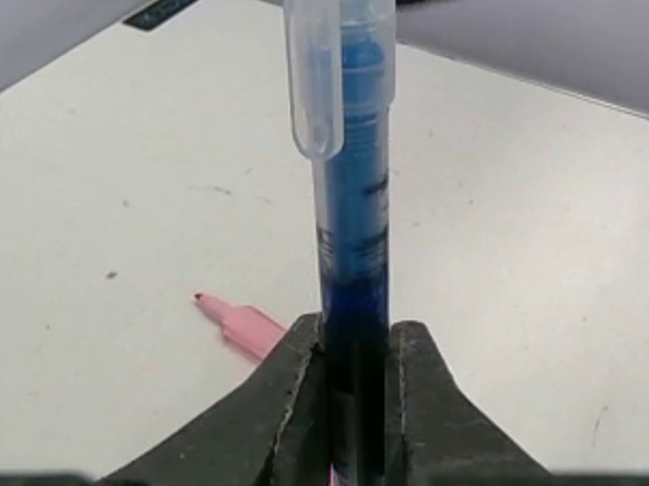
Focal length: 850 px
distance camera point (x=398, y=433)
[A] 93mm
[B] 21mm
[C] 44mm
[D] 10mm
[A]
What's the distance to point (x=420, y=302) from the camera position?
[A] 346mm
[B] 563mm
[B]
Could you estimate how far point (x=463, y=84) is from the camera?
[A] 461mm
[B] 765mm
[B]
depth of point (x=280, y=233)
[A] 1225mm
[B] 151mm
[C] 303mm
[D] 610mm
[D]
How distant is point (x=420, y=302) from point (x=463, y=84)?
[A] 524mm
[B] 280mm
[B]
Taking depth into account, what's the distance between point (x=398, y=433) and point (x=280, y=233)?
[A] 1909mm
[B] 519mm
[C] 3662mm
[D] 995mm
[B]
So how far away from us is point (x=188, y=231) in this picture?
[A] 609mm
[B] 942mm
[A]
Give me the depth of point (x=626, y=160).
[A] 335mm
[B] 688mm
[B]
